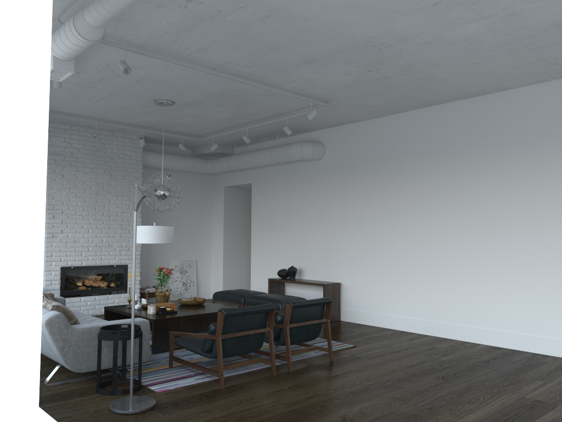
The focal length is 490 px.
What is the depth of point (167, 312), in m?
6.000
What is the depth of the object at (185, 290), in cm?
681.4
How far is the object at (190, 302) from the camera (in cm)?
683.3
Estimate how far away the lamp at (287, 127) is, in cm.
736.7
